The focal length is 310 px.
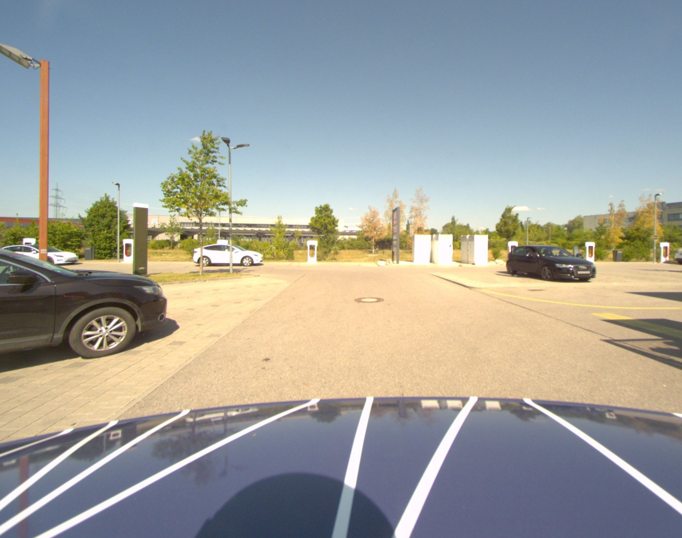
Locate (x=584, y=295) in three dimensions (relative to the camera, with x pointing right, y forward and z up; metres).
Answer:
(7.37, 8.65, -0.82)

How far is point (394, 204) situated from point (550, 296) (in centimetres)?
3532

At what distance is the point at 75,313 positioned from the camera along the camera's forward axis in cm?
437

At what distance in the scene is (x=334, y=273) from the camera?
16603mm

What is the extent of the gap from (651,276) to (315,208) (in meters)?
25.4

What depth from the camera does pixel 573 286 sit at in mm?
10126

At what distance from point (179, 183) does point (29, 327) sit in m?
9.95

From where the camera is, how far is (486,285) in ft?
36.7

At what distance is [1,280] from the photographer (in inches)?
176

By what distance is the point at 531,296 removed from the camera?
8.78 m

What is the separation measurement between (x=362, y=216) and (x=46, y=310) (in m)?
38.2

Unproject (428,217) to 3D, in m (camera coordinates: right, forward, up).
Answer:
(12.04, 40.29, 6.99)

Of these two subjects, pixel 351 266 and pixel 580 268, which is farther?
pixel 351 266

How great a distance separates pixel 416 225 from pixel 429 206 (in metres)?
3.16

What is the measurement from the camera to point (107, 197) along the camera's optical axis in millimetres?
30525

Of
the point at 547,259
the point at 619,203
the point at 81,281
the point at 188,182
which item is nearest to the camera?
the point at 81,281

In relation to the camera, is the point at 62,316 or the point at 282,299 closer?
the point at 62,316

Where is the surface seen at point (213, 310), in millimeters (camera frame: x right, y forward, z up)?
(-3199, 8339, -1020)

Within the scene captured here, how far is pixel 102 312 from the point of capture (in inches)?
178

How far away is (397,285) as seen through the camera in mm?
11532

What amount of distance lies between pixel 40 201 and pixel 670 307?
50.9ft

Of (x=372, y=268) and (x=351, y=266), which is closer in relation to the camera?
(x=372, y=268)

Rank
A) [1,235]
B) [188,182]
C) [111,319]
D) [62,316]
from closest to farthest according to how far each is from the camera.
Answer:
[62,316] → [111,319] → [188,182] → [1,235]
